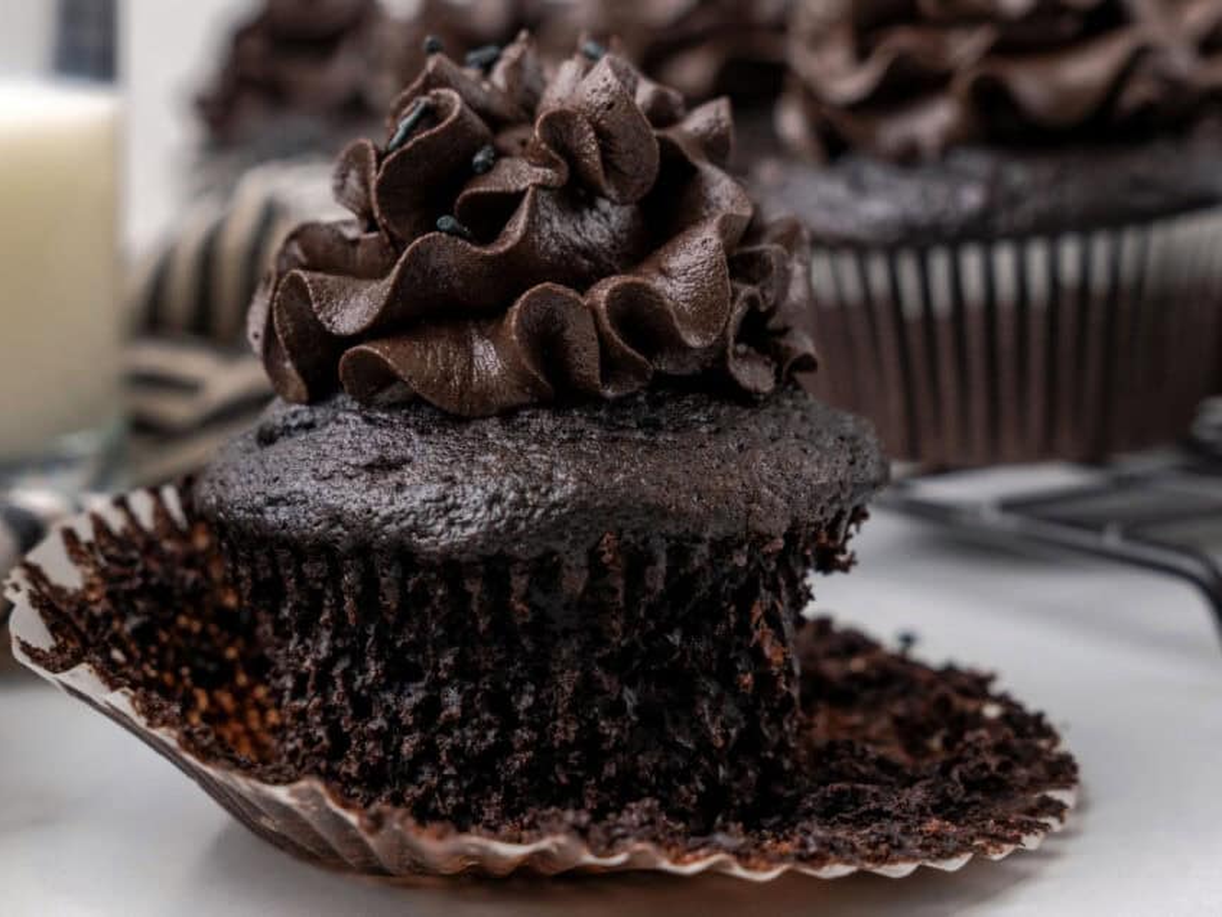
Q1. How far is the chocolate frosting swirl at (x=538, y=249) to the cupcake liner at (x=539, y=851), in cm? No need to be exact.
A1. 6

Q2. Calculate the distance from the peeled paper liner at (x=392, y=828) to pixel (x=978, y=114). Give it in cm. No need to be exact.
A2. 19

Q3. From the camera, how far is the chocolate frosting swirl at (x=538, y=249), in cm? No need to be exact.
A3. 27

